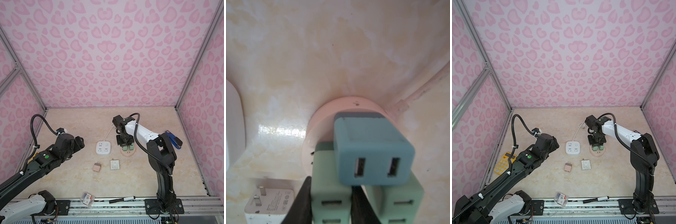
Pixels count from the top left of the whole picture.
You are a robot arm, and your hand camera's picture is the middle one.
I'm trying to aim at the teal plug seen at [372, 139] — tell me the sideways and up/down shift. [millimeters] Just the number. Positive means right and up.

[23, 44]

left/right + up/down from the gripper's centerline to the pink round socket seen at [322, 124]
[millimeters] Just the number. Use signs: + is right and up.

[-7, 30]

Would the gripper still be short of the pink round socket seen at [322, 124] after advancing 56 mm in the direction it points?

No.

Tell me how far the end effector's fingertips are from the green plug seen at [324, 166]. [millimeters] Just the number.

17

